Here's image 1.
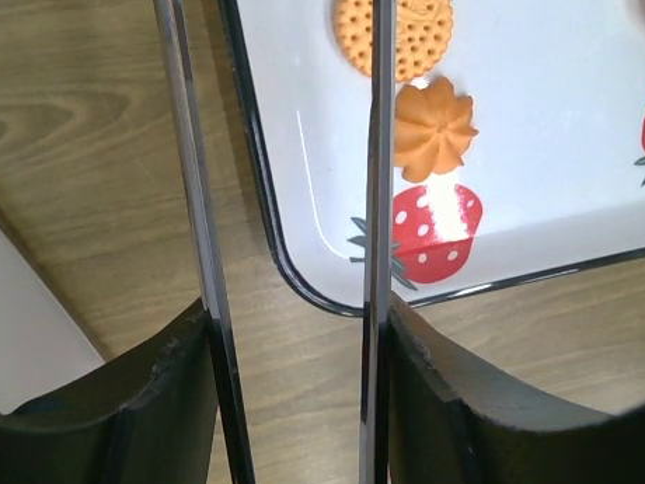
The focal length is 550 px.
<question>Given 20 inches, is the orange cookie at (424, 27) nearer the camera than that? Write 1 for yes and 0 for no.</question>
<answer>1</answer>
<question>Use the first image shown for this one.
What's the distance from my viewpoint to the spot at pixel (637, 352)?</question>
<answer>About 12.0 inches</answer>
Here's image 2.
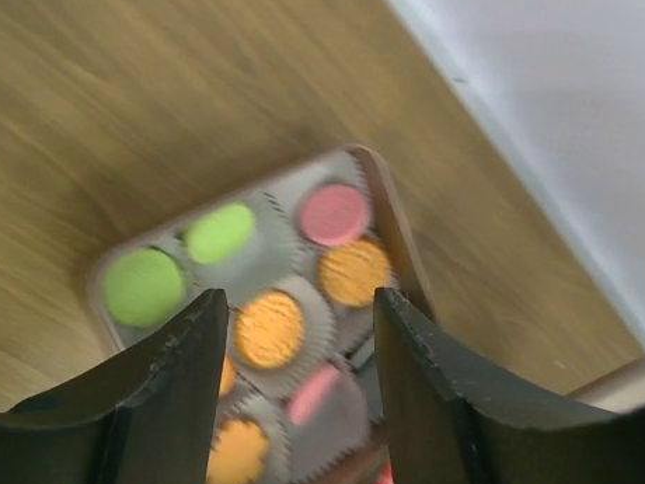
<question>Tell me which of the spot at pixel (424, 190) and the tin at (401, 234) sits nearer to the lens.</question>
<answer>The tin at (401, 234)</answer>
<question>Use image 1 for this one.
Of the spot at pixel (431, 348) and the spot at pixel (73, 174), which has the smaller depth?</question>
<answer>The spot at pixel (431, 348)</answer>
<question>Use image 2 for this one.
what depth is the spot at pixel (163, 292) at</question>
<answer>About 11.7 inches</answer>
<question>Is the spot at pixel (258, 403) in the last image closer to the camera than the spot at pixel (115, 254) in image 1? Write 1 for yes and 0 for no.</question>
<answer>0</answer>
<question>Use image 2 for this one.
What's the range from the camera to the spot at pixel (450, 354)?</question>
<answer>About 3.9 inches</answer>
